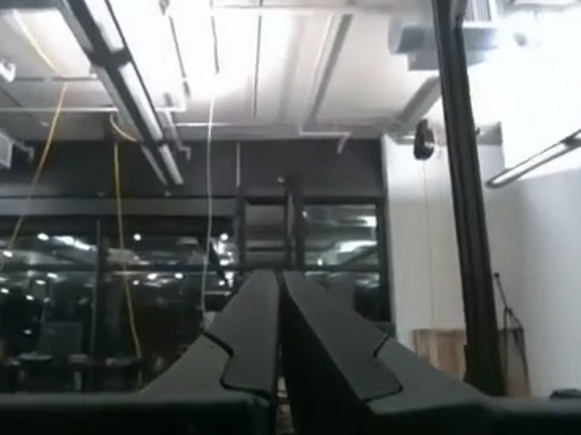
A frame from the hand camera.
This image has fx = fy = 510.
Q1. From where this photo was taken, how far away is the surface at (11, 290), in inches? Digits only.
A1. 150.3

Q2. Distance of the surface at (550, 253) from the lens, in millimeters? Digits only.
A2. 3788

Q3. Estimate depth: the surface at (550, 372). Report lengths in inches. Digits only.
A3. 141.1

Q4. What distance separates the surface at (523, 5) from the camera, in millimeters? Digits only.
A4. 2866

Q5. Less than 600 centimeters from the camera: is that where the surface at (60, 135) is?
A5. Yes.

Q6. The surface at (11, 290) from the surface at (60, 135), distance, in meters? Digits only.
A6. 1.398

